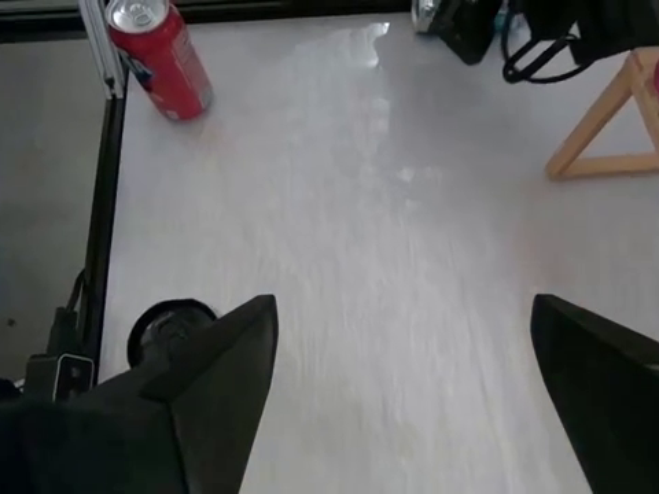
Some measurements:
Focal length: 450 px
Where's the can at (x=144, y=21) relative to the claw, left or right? Going by the photo, left.
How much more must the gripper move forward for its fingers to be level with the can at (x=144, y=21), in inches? It's 13.0 in.
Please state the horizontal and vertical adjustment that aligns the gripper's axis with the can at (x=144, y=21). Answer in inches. It's 8.0 in to the left and 4.1 in up in the gripper's frame.
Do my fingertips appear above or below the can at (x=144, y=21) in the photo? The fingertips appear below the can at (x=144, y=21) in the photo.
